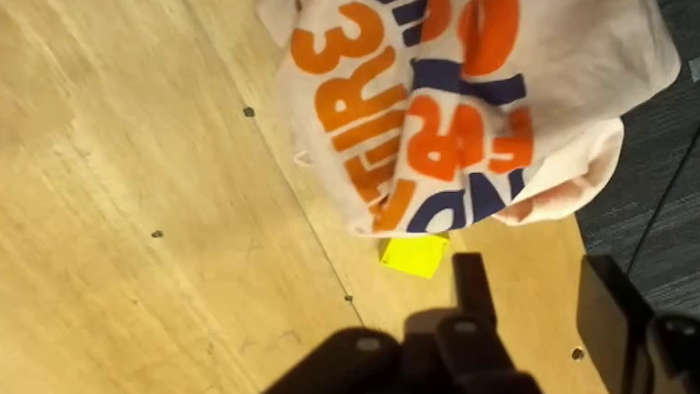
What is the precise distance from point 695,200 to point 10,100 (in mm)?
1261

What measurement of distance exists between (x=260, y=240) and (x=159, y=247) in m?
0.045

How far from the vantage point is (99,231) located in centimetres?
31.0

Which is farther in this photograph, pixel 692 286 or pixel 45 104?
pixel 692 286

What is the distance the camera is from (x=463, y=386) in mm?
100

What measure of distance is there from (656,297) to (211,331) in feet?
4.081

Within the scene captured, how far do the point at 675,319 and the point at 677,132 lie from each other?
1.197 m

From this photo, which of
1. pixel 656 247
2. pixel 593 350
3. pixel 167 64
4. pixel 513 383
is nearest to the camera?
pixel 513 383

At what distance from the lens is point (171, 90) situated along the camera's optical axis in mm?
281

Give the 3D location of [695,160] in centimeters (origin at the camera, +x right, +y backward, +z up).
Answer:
(65.5, -120.8, 6.9)

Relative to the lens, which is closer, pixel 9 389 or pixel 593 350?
pixel 593 350

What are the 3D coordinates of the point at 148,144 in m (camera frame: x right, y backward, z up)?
(-0.084, -0.291, 0.022)

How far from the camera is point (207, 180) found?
302mm

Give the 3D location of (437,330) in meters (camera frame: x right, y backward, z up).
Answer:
(0.017, -0.126, -0.026)

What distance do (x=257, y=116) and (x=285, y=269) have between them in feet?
0.261

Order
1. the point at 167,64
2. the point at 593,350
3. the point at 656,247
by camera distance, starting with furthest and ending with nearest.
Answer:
the point at 656,247 > the point at 167,64 > the point at 593,350

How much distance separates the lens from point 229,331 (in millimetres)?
343

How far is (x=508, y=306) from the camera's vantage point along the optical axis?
36.2cm

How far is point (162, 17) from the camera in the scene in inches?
10.51

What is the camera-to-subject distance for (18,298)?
0.325 meters

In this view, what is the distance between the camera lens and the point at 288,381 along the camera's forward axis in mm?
110

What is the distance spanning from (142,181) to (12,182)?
0.169 feet

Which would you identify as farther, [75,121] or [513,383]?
[75,121]
